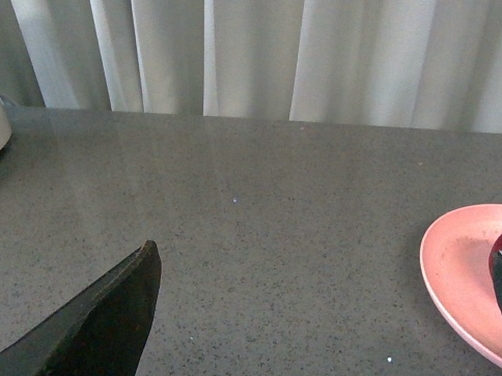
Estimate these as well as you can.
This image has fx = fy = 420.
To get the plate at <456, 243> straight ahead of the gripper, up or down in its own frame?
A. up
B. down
B
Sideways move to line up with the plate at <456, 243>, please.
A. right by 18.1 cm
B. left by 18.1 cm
A
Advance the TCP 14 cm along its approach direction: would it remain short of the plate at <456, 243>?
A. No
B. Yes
B
